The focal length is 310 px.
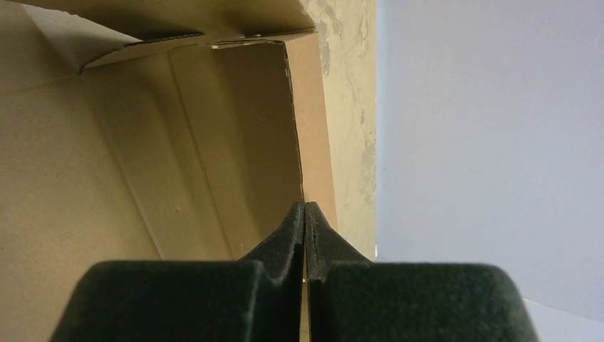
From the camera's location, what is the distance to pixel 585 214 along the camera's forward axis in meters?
0.508

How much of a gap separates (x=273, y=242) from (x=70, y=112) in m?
0.120

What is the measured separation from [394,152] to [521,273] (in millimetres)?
358

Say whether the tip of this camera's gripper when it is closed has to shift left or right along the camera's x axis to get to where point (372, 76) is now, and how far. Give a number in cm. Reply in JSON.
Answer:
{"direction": "right", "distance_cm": 10.7}

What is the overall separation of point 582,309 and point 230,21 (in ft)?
2.633

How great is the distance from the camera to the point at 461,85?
0.500m

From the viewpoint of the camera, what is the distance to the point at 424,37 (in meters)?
0.490

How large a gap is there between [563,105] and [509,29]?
5.38 inches

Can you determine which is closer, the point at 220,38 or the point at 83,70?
the point at 83,70

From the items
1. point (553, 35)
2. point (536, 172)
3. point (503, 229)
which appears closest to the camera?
point (553, 35)

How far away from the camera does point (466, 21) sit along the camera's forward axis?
0.452 metres

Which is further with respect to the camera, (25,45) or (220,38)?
(220,38)

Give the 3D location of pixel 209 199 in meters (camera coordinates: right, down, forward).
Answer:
(-0.072, 0.017, 0.225)

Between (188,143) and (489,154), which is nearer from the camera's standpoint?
(188,143)

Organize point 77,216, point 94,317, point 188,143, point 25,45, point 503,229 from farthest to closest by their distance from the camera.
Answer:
point 503,229, point 188,143, point 77,216, point 25,45, point 94,317

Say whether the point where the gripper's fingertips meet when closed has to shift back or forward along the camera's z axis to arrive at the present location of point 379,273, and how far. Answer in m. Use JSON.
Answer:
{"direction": "back", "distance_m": 0.116}

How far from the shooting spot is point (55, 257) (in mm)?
145

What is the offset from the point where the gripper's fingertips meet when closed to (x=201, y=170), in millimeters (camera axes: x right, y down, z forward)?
(-73, -19, 67)

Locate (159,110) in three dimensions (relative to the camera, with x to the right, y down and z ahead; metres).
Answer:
(-0.088, -0.039, 0.183)

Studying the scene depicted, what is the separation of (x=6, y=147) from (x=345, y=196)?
41.0cm

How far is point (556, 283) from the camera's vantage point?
59.6cm

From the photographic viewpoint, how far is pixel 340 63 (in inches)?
15.21

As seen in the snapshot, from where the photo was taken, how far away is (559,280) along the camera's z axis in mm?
589

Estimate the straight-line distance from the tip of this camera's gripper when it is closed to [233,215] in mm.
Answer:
97

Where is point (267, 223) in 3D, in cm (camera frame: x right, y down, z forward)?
(-2.9, 3.4, 22.2)

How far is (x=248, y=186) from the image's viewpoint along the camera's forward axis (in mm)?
213

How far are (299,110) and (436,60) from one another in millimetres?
436
